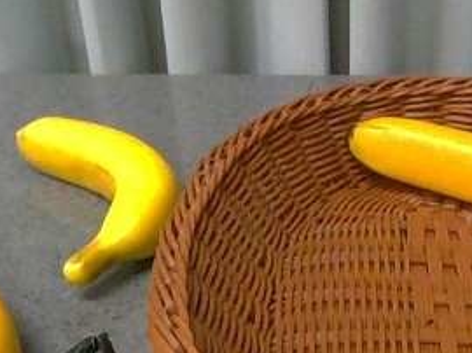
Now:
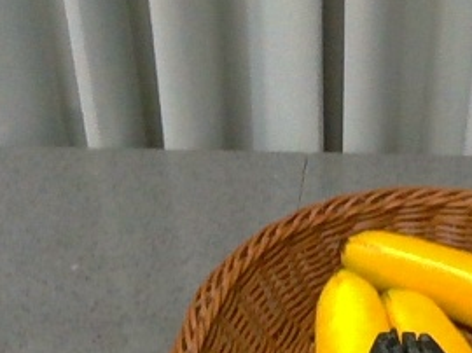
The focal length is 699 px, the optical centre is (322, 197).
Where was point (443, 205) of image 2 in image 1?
[452, 93]
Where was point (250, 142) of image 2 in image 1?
[255, 68]
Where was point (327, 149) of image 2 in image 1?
[333, 72]
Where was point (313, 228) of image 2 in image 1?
[319, 114]
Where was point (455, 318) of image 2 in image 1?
[465, 198]
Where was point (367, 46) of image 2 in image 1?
out of view
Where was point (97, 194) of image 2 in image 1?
[100, 112]
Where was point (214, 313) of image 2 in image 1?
[217, 180]
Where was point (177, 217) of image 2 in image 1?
[181, 129]
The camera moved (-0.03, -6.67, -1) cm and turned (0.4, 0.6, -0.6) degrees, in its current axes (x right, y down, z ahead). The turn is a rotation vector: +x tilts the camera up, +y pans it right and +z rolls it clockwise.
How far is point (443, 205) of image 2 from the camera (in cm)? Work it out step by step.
In image 1: (452, 93)
Lens distortion: small
Corrected for the turn = (452, 93) rotated by (-0.4, -0.6, 0.6) degrees = (445, 99)
Disparity in y = 99 - 205 = -106 px
Pixels from centre = 99 - 197 = -98 px
Depth = (focal length * move down - pixels from centre * move ahead) / disparity = (699 * (-6.67) - (-98) * (-1)) / (-106) = (-4662.33 - 98) / (-106) = -4760.33 / (-106) = 44.9 cm
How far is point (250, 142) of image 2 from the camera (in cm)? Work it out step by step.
In image 1: (255, 68)
Lens distortion: small
Corrected for the turn = (255, 68) rotated by (-0.4, -0.6, 0.6) degrees = (249, 72)
Disparity in y = 72 - 142 = -70 px
Pixels from centre = 72 - 197 = -125 px
Depth = (focal length * move down - pixels from centre * move ahead) / disparity = (699 * (-6.67) - (-125) * (-1)) / (-70) = (-4662.33 - 125) / (-70) = -4787.33 / (-70) = 68.4 cm
